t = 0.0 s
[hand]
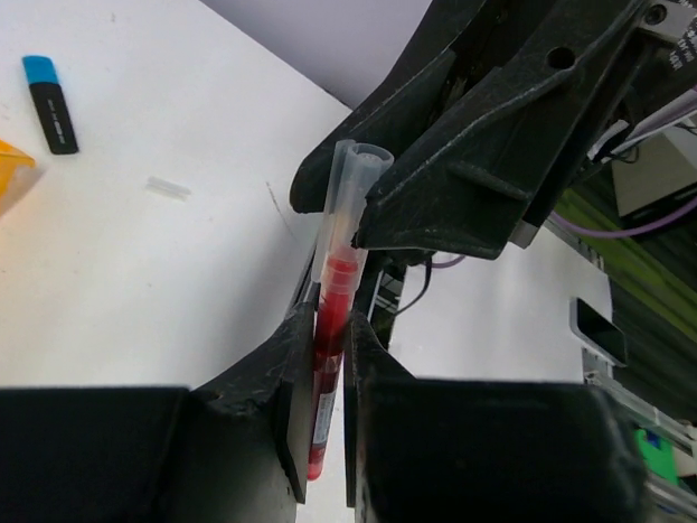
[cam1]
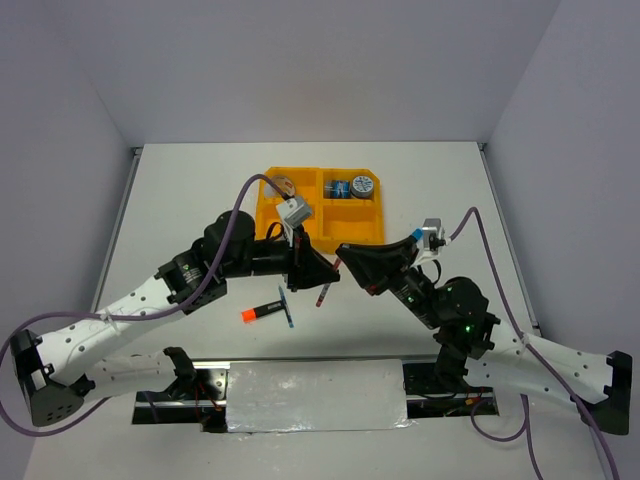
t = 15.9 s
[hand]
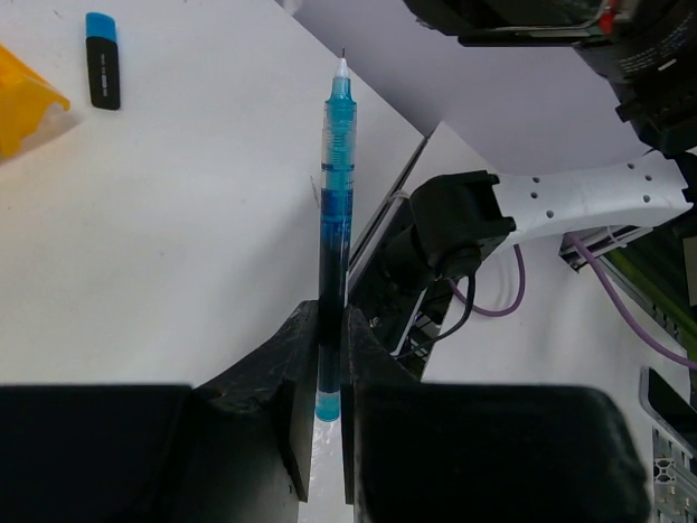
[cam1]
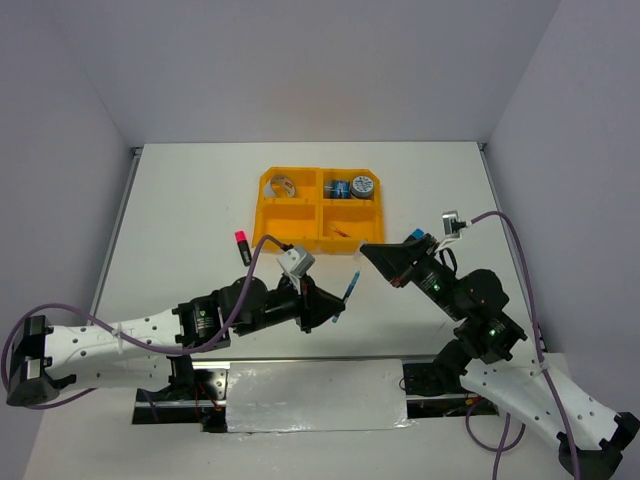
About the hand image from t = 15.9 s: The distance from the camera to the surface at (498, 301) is 57.4 centimeters.
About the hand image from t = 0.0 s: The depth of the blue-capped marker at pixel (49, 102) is 42.3 centimeters.
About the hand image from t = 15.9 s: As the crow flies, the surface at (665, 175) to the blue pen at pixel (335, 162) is 41.8 centimeters.
